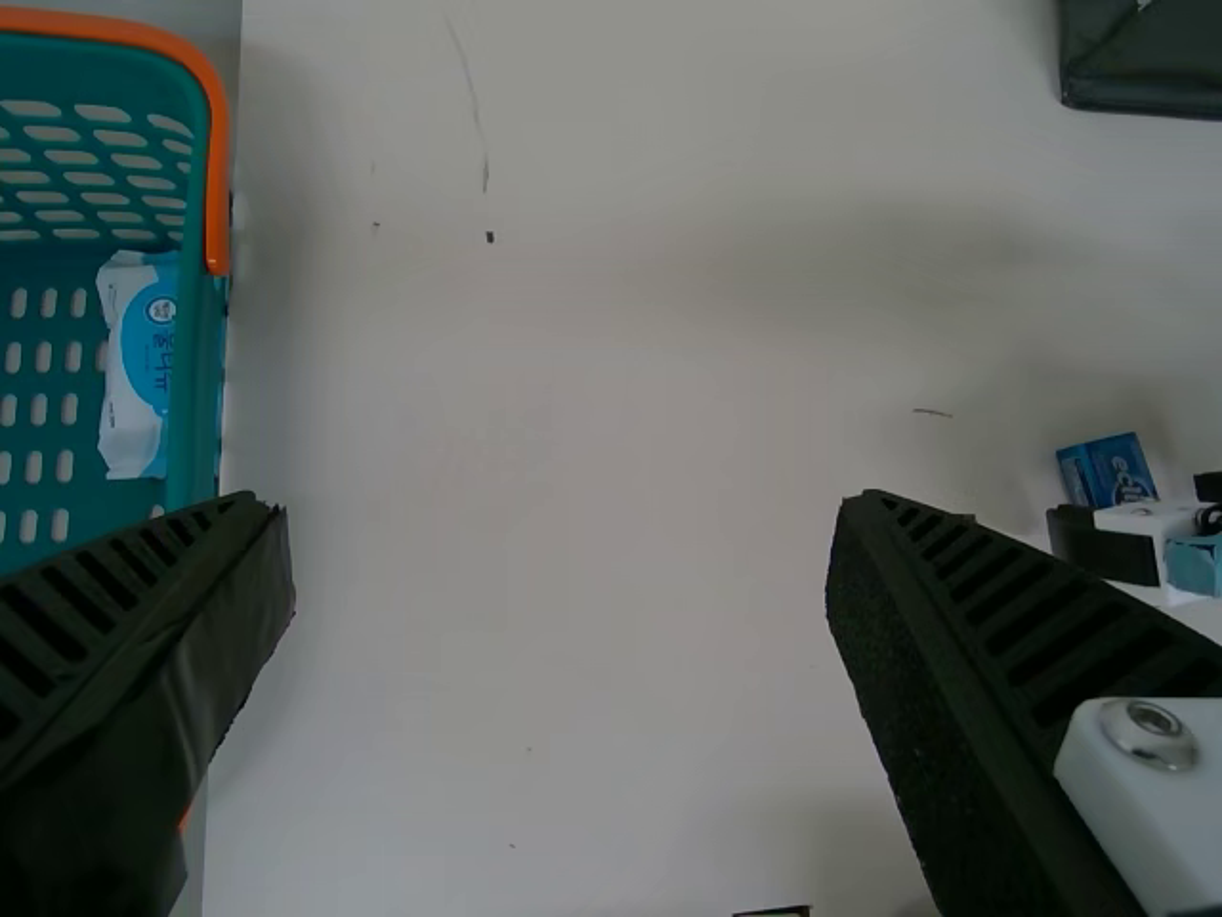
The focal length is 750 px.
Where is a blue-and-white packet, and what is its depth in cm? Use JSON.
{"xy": [138, 285], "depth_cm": 45.1}
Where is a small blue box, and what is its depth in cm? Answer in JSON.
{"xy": [1104, 472], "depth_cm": 39.1}
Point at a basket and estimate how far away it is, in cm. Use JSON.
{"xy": [111, 106], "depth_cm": 36.9}
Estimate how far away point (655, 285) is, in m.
0.400
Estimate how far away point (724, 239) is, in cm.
41.0
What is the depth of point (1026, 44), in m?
0.464
